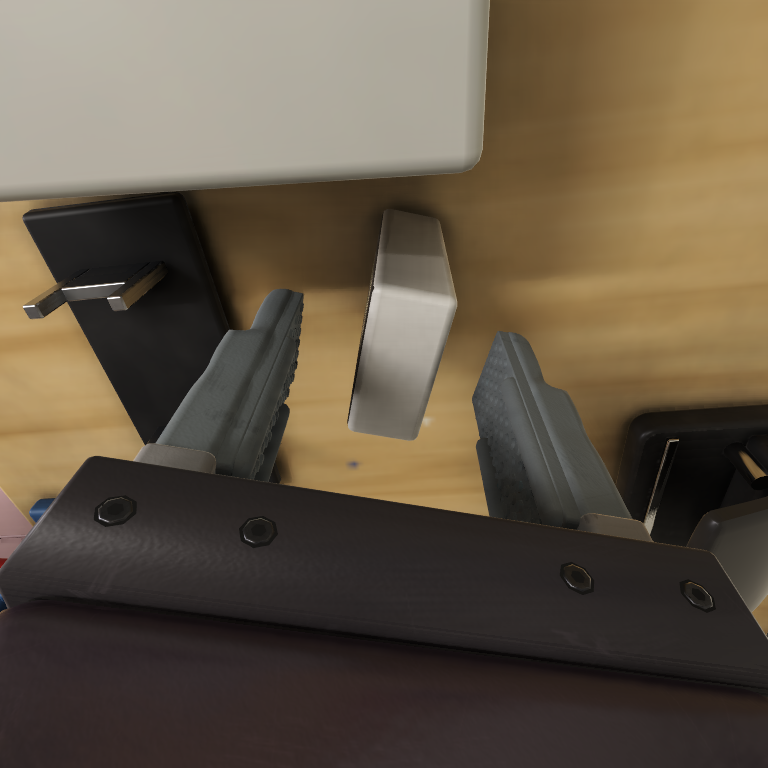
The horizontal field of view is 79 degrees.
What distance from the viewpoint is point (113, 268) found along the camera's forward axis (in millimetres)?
200

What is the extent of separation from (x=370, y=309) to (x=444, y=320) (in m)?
0.021

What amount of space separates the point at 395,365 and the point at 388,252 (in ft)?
0.125

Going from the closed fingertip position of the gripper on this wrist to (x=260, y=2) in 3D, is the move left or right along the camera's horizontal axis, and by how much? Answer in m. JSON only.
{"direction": "left", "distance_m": 0.023}

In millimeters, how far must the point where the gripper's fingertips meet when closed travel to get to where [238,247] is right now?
102

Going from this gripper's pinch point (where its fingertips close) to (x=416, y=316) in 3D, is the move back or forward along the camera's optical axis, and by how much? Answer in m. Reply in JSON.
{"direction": "back", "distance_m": 0.020}

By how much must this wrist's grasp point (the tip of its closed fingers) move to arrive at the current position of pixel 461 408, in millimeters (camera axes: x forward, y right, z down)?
(104, 40, 25)

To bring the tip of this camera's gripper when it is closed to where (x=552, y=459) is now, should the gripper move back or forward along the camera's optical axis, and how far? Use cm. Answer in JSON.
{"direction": "back", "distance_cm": 5.3}

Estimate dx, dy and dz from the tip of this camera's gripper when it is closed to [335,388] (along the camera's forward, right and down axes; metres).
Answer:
(0.100, -0.029, 0.014)

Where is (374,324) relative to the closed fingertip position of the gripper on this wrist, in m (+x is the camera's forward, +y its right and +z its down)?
(-0.018, -0.006, -0.006)

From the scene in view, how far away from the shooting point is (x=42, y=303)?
178 mm

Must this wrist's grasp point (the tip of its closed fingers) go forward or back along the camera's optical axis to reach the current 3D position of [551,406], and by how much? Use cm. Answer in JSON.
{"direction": "back", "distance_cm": 3.8}

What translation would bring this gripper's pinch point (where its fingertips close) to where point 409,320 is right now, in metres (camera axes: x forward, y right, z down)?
(-0.020, 0.004, -0.007)

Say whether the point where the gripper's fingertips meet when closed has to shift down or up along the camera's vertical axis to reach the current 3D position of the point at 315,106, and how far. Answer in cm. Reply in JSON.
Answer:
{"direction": "up", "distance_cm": 3.8}

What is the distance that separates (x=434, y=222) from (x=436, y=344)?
7.6cm

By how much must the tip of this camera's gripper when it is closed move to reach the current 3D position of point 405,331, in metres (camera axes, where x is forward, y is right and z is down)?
(-0.018, 0.003, -0.004)

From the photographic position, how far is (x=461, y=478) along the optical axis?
288mm

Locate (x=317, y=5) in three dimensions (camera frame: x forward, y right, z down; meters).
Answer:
(0.075, -0.011, -0.061)

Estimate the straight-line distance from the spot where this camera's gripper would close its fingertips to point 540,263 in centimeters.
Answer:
9.7

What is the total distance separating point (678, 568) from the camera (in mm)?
69
